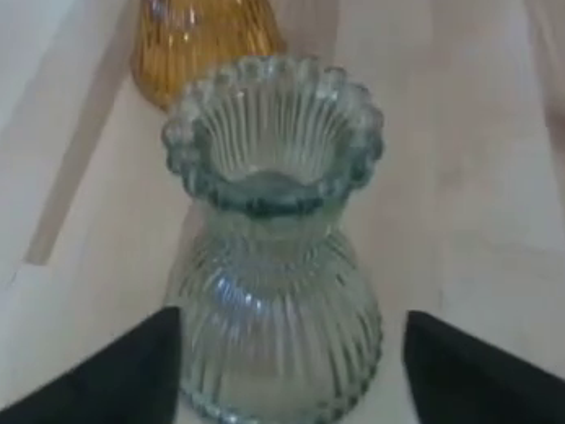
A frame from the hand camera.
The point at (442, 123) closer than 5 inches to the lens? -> no
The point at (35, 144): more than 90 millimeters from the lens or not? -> yes
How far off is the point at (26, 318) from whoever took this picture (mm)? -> Somewhere near 163 millimeters.
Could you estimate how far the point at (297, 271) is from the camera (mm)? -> About 116 millimeters.
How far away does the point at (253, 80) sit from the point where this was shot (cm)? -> 9.7 centimeters.
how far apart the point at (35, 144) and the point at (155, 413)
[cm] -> 15.9 centimeters or so.
